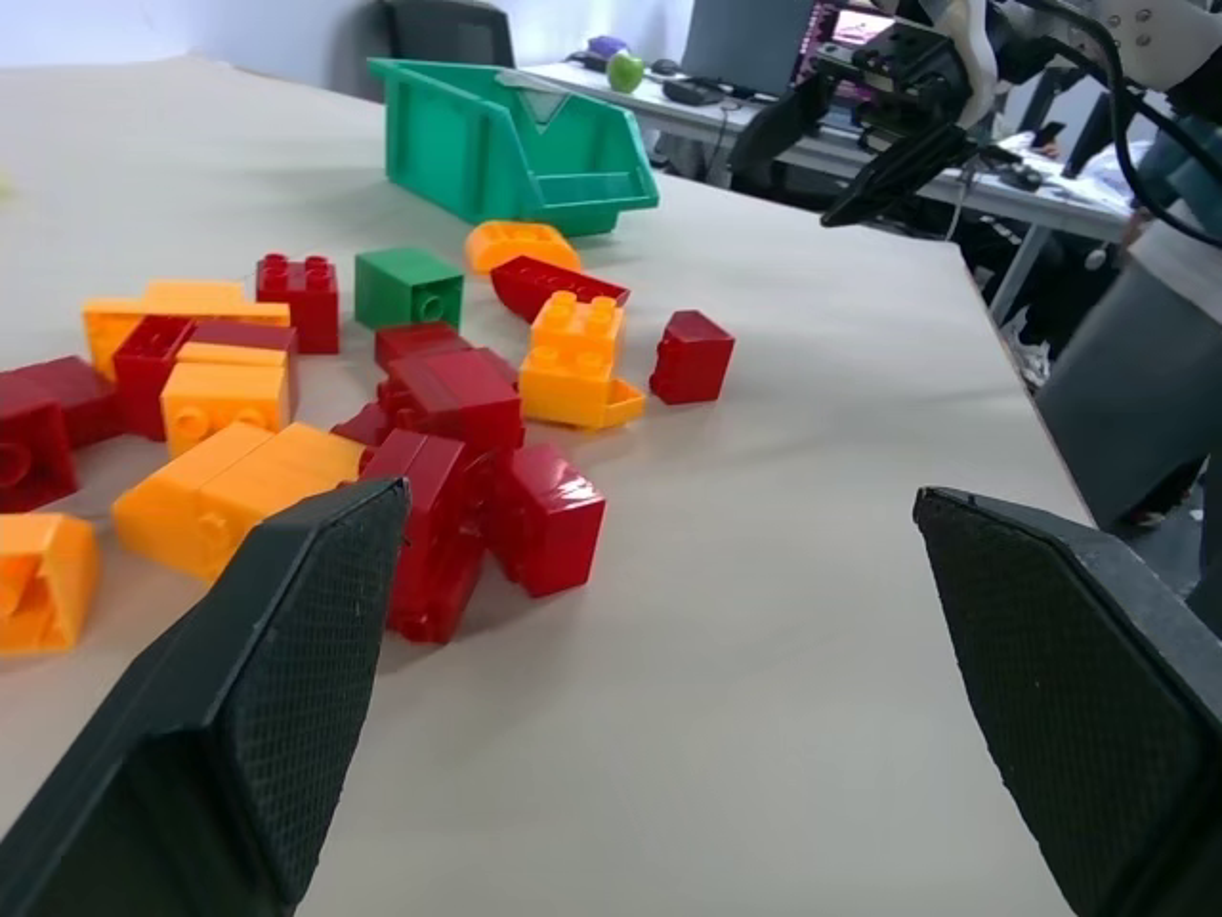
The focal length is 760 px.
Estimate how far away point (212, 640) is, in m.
0.062
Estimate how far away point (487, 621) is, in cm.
19.9
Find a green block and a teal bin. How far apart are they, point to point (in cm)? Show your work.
Green block: pixel (405, 285), depth: about 29.2 cm
Teal bin: pixel (489, 142), depth: about 45.0 cm
Difference across the image: about 12.4 cm
Depth difference = 45.0 - 29.2 = 15.8 cm
Straight-line distance = sqrt(difference across the image^2 + depth difference^2) = sqrt(12.4^2 + 15.8^2) = 20.1 cm
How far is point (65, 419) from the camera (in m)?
0.218
